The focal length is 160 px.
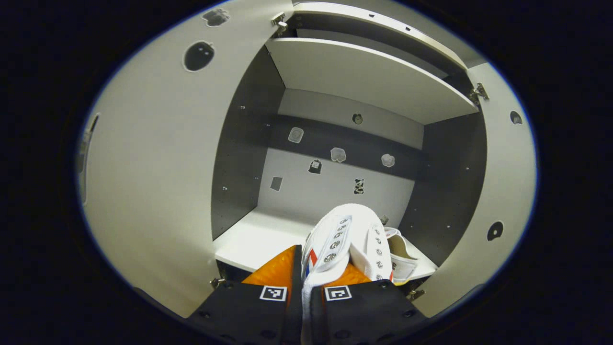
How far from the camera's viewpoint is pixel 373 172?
1.390 feet

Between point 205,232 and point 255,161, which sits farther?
point 255,161

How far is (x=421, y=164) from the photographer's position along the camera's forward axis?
1.272 ft

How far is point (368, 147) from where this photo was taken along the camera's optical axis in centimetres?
41.2

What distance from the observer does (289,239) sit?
0.308 metres

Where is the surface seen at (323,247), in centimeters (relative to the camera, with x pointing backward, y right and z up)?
(-11.1, 1.5, -6.6)

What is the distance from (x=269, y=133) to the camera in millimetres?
412

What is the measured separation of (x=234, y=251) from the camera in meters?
0.214

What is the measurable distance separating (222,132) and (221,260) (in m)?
0.234

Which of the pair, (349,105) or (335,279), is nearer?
(335,279)

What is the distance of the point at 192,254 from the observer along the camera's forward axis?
135 mm

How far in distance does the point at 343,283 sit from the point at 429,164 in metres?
0.451

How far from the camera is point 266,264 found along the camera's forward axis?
0.093 meters

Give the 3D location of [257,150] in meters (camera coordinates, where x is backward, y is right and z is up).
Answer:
(-0.362, -0.117, 0.071)

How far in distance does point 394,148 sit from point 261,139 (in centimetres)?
38.5

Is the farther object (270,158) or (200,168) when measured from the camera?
(270,158)

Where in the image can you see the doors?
(158,158)

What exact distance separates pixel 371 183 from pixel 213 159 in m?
0.412
